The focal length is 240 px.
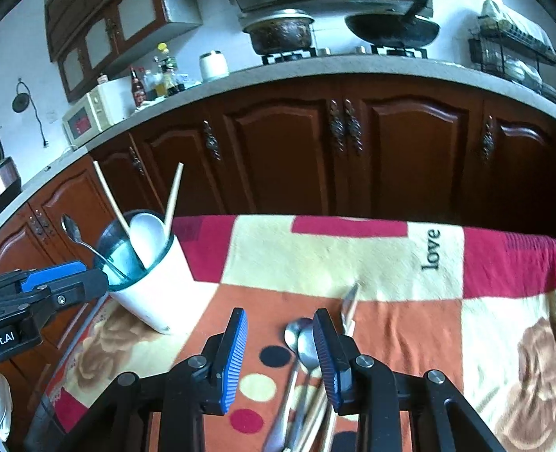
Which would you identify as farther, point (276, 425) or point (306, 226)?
point (306, 226)

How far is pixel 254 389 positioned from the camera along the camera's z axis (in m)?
0.21

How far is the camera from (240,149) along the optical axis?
0.74 m

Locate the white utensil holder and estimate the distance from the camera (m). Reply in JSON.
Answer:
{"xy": [145, 290], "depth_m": 0.226}

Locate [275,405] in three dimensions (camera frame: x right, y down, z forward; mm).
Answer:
(-3, 179, 194)

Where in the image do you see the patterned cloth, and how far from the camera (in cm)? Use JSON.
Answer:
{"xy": [411, 259], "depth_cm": 27.4}

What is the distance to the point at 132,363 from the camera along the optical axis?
252 millimetres

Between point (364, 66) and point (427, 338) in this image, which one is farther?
point (364, 66)

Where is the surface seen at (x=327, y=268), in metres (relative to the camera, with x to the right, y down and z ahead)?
(0.066, 0.055, 0.310)

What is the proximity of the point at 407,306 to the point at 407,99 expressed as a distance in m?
0.52

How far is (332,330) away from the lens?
0.10 meters

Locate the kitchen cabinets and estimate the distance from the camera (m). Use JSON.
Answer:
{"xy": [411, 149], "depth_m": 0.572}

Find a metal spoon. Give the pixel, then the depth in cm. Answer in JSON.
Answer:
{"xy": [78, 235], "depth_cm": 23.3}

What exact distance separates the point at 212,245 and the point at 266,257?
0.10 metres

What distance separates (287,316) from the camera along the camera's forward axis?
11.08 inches

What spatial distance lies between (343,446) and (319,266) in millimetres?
223

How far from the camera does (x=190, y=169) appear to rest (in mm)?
848

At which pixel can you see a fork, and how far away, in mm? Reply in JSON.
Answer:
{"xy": [350, 302], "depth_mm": 275}

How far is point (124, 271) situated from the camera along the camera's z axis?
11.23 inches

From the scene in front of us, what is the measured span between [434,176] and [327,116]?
35.2cm

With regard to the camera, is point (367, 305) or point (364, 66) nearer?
point (367, 305)

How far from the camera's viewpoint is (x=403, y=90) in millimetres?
483
